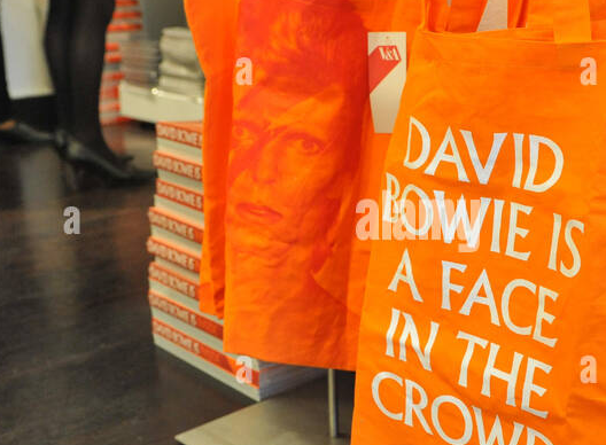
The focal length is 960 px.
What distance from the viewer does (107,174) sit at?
334 cm

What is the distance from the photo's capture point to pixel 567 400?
35.0 inches

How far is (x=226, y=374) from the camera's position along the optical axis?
180 centimetres

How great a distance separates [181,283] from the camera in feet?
6.25

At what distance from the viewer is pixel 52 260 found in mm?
2613

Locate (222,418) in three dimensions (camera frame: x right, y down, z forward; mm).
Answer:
(-137, 337, 1662)

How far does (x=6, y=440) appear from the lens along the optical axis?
5.43 feet

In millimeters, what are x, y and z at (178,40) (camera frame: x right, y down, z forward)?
(-494, -734, 4040)

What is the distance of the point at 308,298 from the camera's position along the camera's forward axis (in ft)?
4.28

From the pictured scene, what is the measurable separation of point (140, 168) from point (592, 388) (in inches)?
114

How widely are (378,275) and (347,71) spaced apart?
1.04 ft

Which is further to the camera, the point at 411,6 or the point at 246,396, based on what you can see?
the point at 246,396

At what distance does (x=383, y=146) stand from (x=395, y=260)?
0.82 ft

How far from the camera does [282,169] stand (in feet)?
4.17

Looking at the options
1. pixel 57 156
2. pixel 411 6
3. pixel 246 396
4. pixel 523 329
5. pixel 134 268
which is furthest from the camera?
pixel 57 156

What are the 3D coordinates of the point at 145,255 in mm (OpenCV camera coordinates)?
(-410, 90, 2604)

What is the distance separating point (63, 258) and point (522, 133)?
1899 millimetres

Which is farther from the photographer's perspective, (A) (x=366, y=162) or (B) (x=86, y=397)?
(B) (x=86, y=397)

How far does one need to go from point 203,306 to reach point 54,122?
133 inches

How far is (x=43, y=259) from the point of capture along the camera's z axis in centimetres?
263

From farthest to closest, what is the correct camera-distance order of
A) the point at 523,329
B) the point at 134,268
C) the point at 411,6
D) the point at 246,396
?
the point at 134,268, the point at 246,396, the point at 411,6, the point at 523,329

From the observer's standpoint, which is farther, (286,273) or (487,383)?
(286,273)

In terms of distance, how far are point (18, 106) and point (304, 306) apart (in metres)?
3.60
